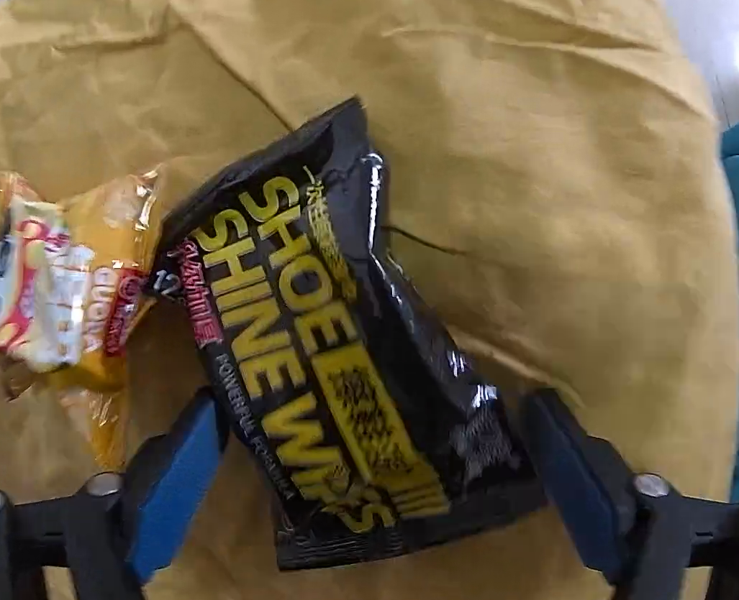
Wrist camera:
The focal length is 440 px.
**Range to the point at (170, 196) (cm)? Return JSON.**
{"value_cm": 12.2}

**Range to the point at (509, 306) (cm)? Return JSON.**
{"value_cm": 11.1}

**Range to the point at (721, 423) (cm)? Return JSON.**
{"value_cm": 10.9}

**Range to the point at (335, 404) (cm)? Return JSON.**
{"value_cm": 10.4}

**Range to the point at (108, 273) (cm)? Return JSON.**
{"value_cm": 9.8}

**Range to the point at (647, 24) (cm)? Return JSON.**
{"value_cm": 10.5}

